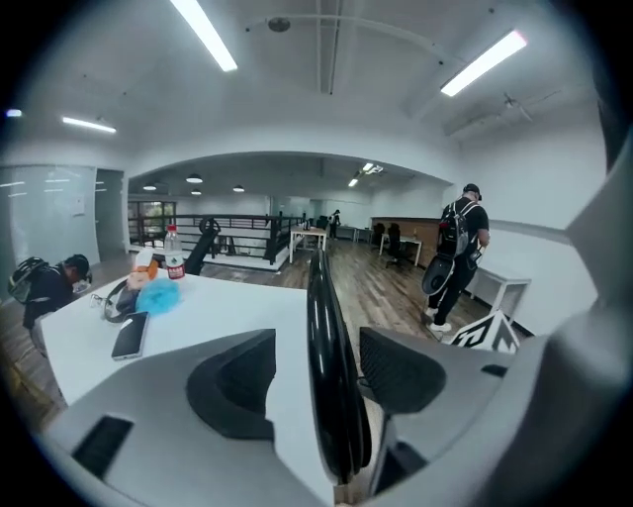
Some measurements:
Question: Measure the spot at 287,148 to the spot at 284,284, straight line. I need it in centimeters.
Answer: roughly 229.7cm

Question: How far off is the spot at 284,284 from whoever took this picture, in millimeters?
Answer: roughly 2240mm

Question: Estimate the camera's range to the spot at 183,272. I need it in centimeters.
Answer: roughly 43.6cm

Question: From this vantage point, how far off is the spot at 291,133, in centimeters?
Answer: roughly 213.9cm

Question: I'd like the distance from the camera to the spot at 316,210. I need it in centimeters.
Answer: roughly 530.1cm

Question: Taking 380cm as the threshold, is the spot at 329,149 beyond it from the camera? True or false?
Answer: false

